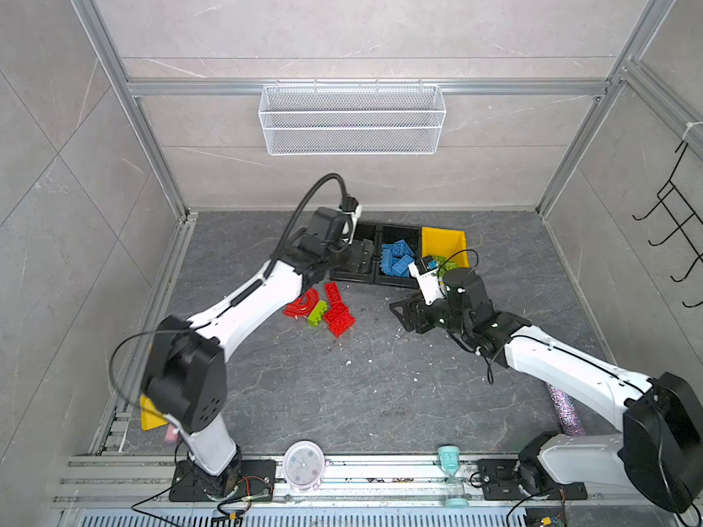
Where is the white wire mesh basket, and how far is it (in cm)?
(317, 118), 91.9 cm
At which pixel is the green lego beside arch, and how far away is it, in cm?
(320, 310), 97.1 cm
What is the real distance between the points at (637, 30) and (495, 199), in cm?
54.9
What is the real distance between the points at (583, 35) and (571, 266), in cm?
63.5
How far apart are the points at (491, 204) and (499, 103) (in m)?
0.38
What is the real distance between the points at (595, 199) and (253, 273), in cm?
96.4
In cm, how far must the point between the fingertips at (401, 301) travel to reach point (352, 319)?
17.5
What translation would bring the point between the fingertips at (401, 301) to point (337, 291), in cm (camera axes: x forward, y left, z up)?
17.3, 14.9, 0.1
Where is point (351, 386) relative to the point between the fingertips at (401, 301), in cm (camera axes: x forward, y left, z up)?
2.2, 11.3, -19.9
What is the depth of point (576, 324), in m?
0.98
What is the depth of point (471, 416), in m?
0.83
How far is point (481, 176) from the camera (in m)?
1.18
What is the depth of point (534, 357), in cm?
55.3
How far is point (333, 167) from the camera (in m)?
1.14
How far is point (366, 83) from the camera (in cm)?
90.5
